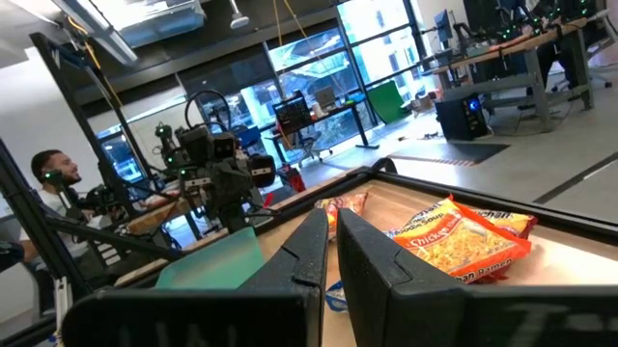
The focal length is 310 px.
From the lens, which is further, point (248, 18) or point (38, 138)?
point (248, 18)

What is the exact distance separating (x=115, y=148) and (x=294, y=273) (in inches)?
157.12

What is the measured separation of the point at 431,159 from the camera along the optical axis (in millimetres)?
2999

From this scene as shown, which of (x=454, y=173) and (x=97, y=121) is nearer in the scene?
(x=454, y=173)

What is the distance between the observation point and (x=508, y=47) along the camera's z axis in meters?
2.584

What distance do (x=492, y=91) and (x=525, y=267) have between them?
3.135m

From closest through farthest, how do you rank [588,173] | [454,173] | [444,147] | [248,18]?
[588,173] < [454,173] < [444,147] < [248,18]

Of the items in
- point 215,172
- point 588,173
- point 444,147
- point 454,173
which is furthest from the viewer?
point 444,147

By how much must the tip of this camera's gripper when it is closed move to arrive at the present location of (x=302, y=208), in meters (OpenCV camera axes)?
(-0.027, 0.071, 0.711)

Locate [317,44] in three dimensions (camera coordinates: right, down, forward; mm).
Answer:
(114, -1827, 4410)

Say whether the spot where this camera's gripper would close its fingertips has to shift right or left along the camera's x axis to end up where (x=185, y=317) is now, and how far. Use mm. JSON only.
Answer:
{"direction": "left", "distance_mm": 24}

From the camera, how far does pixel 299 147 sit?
3.577 m

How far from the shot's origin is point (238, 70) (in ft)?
13.963

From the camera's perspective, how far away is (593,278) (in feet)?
1.047

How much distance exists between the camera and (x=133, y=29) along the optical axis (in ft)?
11.690

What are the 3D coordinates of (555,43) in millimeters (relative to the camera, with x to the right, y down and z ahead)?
(2278, -1207, 2867)

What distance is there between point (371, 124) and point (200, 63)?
7.822 feet

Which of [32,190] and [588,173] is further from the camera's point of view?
[588,173]

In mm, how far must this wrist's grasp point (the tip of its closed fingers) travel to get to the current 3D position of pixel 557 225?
450

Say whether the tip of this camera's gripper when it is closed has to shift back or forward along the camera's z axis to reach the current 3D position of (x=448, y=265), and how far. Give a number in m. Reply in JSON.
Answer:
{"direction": "forward", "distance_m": 0.221}

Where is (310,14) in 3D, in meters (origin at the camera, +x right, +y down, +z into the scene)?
(0.018, -2.227, 4.357)

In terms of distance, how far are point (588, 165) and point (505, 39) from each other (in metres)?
1.589

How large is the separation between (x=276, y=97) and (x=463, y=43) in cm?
237.7

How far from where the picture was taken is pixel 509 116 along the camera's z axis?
3298mm

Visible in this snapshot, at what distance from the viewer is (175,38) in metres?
4.030

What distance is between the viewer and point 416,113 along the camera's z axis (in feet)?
13.805

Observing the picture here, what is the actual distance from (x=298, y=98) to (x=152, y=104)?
79.33 inches
